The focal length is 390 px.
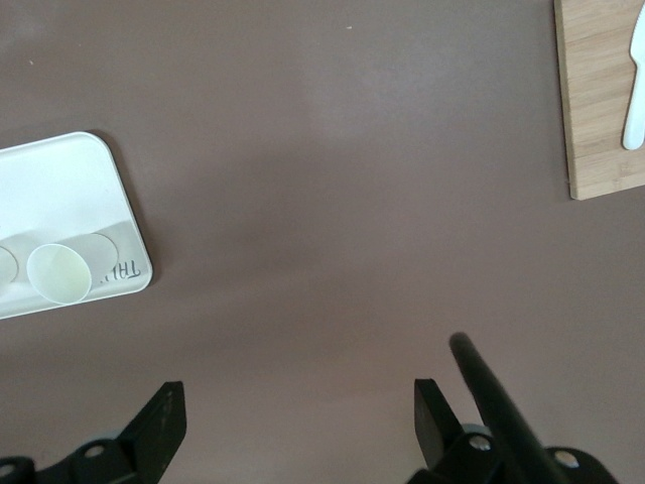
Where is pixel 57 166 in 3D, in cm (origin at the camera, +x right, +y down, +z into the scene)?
(-34.3, -9.9, 49.6)

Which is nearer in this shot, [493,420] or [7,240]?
[493,420]

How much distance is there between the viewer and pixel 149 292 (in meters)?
0.550

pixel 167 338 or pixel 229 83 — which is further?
pixel 167 338

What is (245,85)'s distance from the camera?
1.532 ft

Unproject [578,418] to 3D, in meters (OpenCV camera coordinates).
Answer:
(0.396, 0.273, 0.602)

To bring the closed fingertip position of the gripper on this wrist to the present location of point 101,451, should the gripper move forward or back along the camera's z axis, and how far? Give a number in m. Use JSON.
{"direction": "back", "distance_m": 0.061}

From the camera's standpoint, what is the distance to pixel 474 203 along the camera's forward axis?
50.4cm

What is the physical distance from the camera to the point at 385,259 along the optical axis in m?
0.529

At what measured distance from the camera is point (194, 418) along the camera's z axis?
0.613 metres

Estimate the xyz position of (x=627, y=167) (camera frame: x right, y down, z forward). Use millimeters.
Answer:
(371, -93, 474)

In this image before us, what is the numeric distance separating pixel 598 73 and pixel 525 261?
23.9cm

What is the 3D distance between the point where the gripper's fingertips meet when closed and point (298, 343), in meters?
0.415

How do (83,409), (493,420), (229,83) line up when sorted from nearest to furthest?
(493,420) < (229,83) < (83,409)

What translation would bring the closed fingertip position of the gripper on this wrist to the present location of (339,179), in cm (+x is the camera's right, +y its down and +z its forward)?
(2.9, -14.1, 33.5)

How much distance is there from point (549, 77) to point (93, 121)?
0.558 m

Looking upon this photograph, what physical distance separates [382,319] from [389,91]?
0.304 meters

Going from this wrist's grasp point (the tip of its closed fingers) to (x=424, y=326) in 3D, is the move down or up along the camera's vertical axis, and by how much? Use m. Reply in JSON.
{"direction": "down", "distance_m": 0.058}

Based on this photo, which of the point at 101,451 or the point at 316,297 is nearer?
the point at 101,451

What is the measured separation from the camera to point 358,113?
47.4 cm

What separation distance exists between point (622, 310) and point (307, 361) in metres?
0.454

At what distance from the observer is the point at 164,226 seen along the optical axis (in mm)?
521

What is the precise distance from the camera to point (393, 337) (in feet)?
1.850

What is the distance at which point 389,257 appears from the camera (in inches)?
20.78

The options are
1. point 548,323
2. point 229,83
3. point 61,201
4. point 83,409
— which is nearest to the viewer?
point 229,83

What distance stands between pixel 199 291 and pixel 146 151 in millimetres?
199

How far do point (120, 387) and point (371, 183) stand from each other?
491 mm
